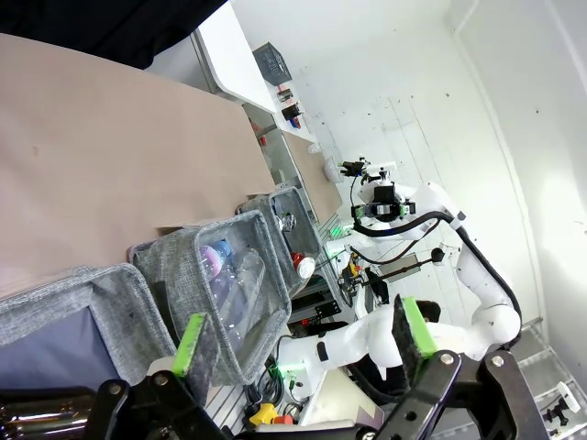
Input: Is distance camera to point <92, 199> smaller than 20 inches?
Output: yes
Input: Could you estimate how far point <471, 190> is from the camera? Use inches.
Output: about 125.6 inches
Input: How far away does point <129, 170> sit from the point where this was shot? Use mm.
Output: about 469 millimeters
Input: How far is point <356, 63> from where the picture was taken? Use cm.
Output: about 320.2 centimeters
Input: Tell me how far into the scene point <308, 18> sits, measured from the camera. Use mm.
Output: about 2514 millimeters
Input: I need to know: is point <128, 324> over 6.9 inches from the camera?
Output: yes
